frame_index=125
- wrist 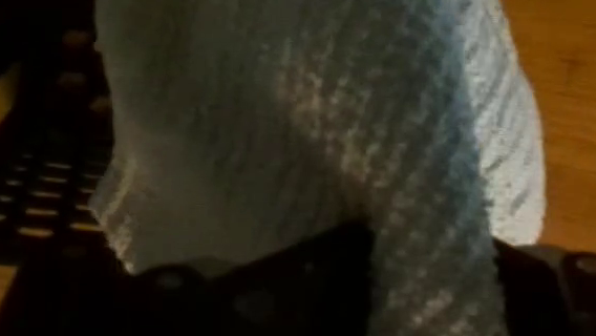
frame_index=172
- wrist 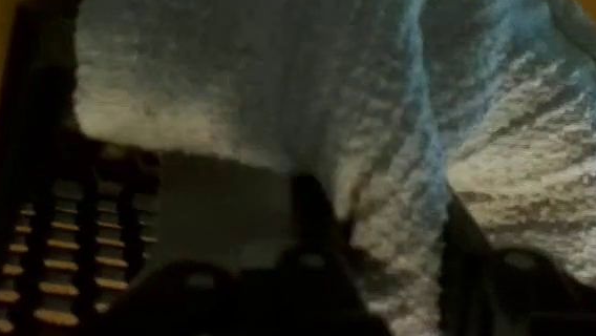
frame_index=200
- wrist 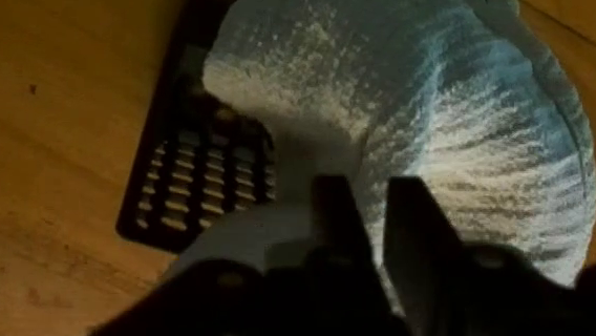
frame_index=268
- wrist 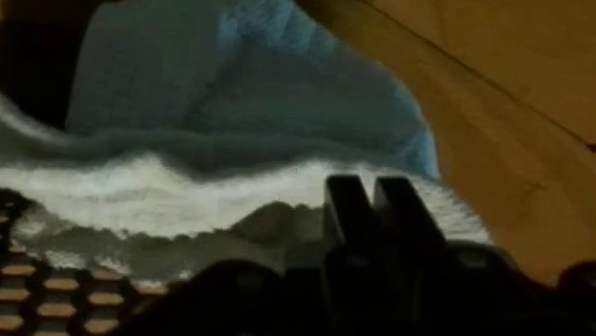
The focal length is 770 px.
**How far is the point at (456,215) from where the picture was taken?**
Somewhere near 19.5cm.

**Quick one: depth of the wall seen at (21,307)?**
The wall seen at (21,307) sits about 23.5cm away.

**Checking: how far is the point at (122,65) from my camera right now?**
It's about 19.0cm away.

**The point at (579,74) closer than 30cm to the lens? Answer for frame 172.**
yes

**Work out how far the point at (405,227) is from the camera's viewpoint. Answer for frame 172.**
14.9cm, roughly.

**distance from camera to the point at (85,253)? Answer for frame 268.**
I'd say 25.1cm.

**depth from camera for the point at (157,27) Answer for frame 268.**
Around 19.5cm.

